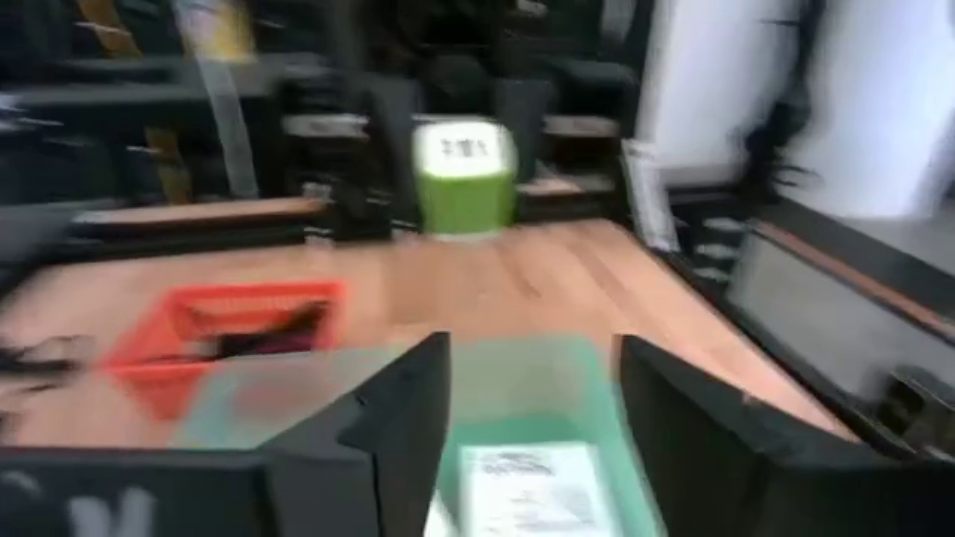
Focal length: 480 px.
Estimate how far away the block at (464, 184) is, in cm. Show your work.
Actual span ~ 4.6 cm
Opposite edges: (464, 117), (464, 234)
Apparent span = 234 - 117 = 117 px
Depth = focal length * actual span / apparent span = 480 * 4.6 / 117 = 18.9 cm
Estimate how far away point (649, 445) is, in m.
0.089
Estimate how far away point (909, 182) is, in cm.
225.4
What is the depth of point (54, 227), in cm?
60.9
